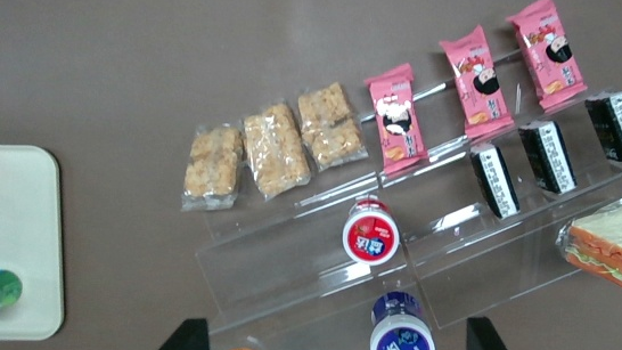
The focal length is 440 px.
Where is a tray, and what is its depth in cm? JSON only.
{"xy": [30, 239], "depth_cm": 59.6}
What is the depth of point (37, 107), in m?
0.59
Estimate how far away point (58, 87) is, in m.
0.58
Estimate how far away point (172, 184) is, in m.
0.59
